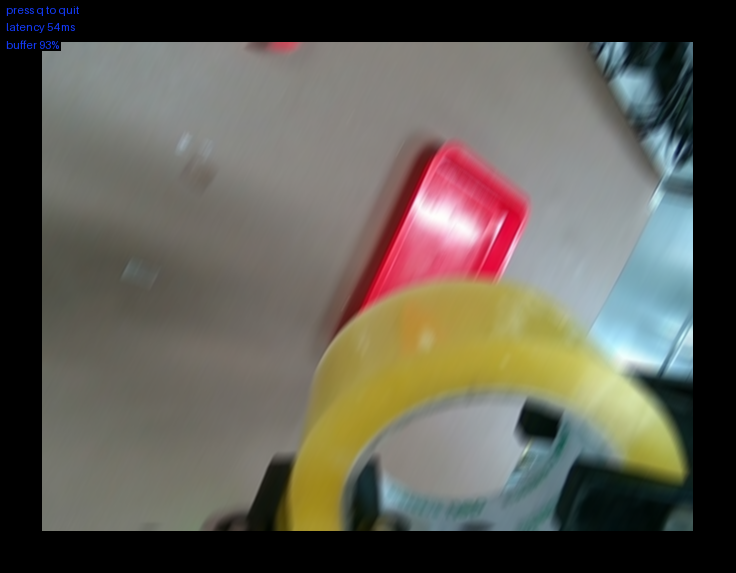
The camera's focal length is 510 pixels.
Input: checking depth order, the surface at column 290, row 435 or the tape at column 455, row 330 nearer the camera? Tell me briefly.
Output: The tape at column 455, row 330 is in front.
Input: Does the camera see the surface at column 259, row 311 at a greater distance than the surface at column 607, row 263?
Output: no
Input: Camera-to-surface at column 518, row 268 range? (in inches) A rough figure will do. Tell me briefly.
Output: Roughly 37 inches.
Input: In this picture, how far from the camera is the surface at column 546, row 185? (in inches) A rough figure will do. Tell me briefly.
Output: About 36 inches.
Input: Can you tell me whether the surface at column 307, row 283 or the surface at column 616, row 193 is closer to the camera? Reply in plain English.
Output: The surface at column 307, row 283, by the look of it.
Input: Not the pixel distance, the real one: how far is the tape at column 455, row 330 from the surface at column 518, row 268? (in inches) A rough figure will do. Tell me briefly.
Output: Looks like 34 inches.
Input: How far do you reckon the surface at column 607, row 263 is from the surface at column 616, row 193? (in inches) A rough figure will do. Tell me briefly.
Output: That's roughly 7 inches.
